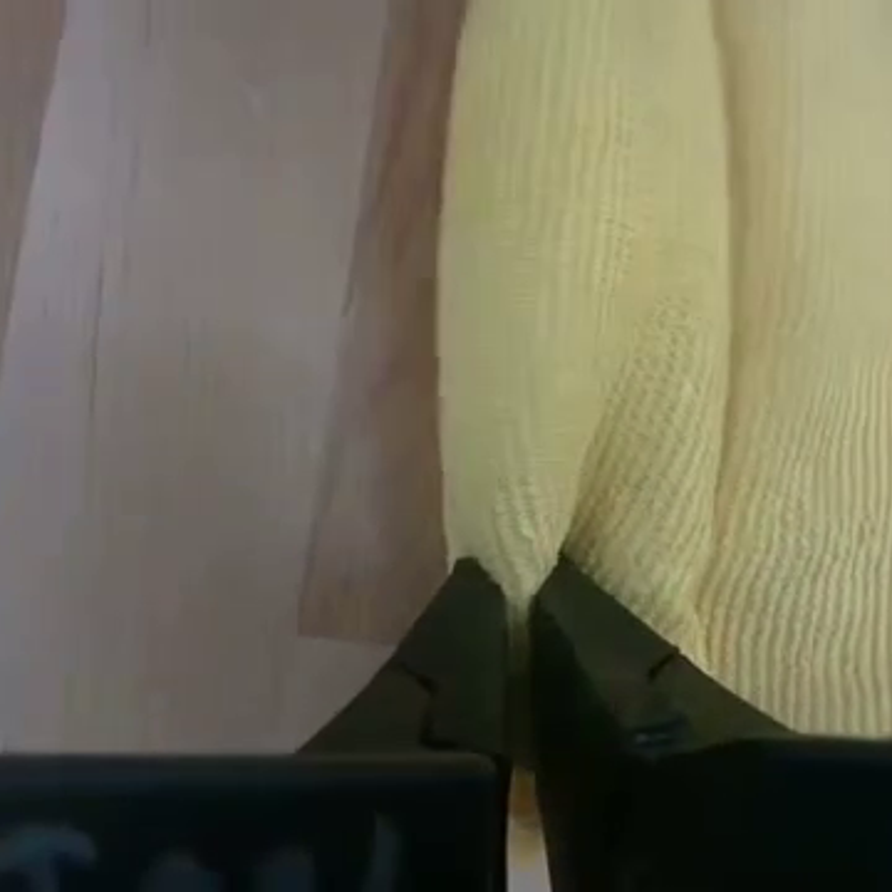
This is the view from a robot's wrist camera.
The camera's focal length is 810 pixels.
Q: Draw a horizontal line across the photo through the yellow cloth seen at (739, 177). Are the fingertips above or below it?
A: below
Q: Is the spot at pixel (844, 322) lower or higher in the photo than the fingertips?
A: higher
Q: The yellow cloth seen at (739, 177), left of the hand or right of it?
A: right
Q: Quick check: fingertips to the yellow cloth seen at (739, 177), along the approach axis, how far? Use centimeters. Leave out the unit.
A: 3.0
